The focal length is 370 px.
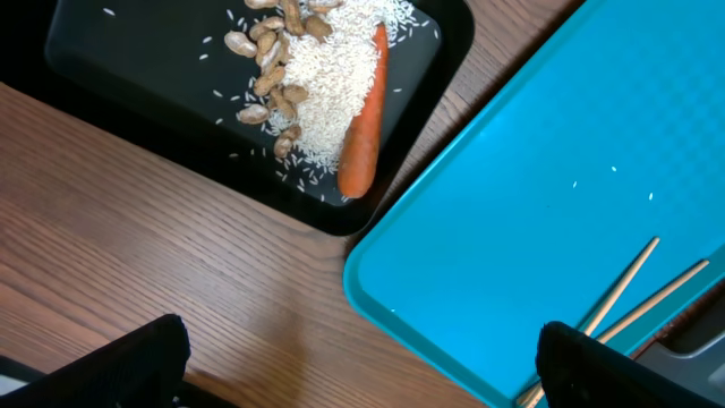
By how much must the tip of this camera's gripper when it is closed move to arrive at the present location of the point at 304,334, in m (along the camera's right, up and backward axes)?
(-0.056, -0.091, -0.258)

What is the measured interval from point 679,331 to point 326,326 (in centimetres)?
38.0

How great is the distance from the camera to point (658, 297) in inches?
14.74

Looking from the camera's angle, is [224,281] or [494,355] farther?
[494,355]

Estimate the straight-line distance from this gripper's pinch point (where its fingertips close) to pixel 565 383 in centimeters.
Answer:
4.9

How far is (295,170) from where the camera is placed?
299 mm

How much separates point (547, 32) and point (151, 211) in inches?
13.74

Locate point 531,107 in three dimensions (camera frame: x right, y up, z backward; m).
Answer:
(0.138, 0.080, -0.301)

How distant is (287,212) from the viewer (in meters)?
0.29

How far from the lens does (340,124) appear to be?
0.28 metres

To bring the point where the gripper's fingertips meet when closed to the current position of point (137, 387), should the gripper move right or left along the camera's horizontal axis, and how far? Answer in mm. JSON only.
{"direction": "left", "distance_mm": 47}

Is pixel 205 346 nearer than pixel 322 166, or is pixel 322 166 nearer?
pixel 322 166

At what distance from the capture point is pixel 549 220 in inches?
13.21

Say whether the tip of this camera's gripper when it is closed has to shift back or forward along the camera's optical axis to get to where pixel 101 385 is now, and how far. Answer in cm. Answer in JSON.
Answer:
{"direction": "back", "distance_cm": 3.0}

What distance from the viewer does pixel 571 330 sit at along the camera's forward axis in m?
0.08

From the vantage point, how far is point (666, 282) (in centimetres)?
37.2

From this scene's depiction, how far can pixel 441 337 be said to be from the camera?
367 millimetres

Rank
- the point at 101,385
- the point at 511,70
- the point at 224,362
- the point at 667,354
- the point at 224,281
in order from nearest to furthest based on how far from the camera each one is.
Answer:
1. the point at 101,385
2. the point at 511,70
3. the point at 224,281
4. the point at 224,362
5. the point at 667,354

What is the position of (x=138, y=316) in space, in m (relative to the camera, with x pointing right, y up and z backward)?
(-0.203, -0.101, -0.330)

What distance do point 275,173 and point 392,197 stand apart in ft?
0.33

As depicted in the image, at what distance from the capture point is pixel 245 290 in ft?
1.09

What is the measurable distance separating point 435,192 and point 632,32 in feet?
0.65

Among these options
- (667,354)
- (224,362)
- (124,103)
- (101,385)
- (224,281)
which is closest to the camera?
(101,385)

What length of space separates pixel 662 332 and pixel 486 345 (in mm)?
200

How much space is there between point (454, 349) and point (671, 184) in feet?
0.84

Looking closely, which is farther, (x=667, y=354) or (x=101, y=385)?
(x=667, y=354)

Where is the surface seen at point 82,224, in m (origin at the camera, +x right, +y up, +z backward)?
(-0.231, -0.016, -0.299)
